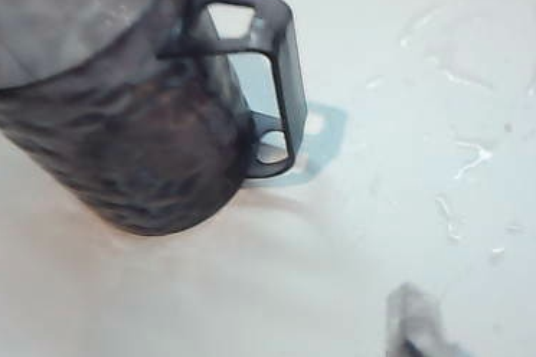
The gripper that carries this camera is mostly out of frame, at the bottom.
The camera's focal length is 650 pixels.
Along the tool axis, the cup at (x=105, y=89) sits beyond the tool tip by 8.1 centimetres.
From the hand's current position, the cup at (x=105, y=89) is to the left.
